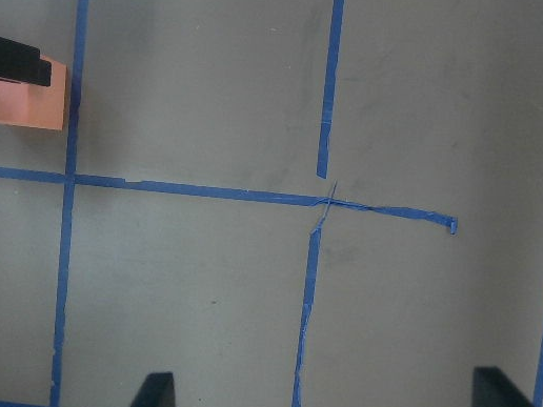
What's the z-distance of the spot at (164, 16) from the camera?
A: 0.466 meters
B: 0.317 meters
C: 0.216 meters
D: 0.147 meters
A: 0.466 meters
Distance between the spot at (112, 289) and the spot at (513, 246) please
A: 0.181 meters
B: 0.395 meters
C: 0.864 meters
B: 0.395 meters
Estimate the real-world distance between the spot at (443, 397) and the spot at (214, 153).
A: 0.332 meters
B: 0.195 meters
A: 0.332 meters
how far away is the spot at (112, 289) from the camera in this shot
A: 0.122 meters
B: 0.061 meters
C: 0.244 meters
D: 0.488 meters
D: 0.488 meters
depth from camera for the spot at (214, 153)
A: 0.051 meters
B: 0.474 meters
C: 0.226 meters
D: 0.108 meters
B: 0.474 meters
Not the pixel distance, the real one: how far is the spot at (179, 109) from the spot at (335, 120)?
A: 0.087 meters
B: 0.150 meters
B: 0.150 meters
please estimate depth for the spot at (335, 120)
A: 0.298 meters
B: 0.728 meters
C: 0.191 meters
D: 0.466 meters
D: 0.466 meters
